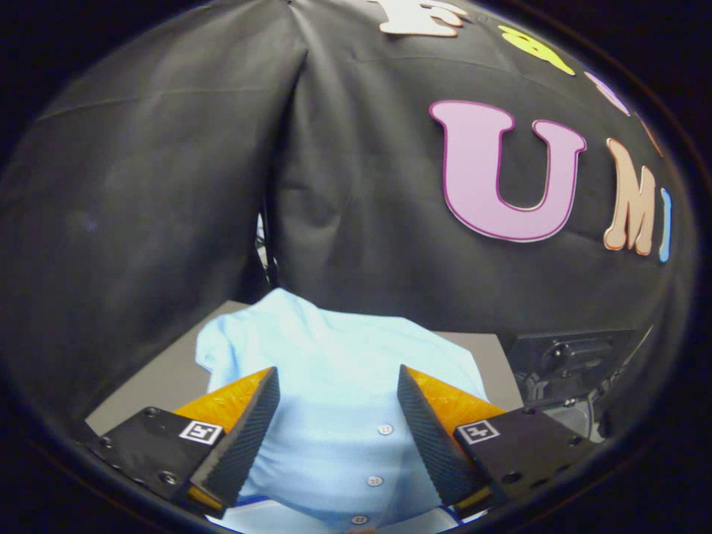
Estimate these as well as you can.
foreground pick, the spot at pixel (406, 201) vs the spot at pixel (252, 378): the spot at pixel (252, 378)
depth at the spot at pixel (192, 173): 24.7 cm
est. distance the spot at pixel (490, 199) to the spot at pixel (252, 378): 45.7 cm
